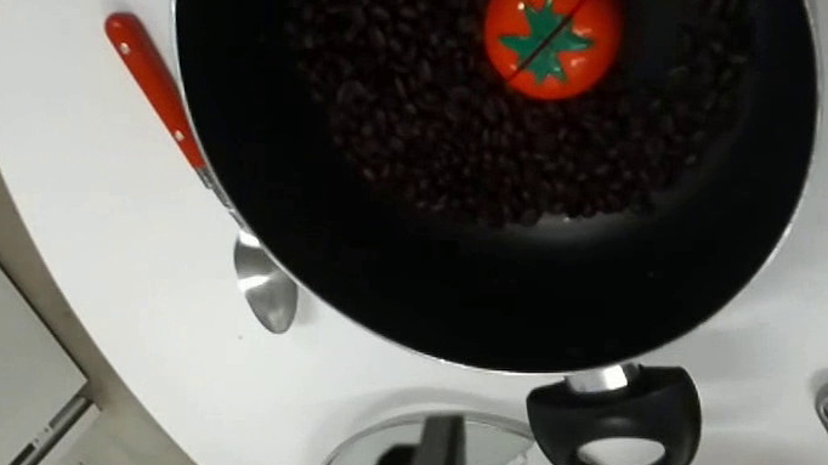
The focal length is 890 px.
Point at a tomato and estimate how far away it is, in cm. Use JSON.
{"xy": [555, 9], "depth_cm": 37.5}
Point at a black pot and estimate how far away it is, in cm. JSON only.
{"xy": [561, 296], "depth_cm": 44.7}
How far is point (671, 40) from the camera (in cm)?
40.4
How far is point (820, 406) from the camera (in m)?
0.508
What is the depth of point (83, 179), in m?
0.539
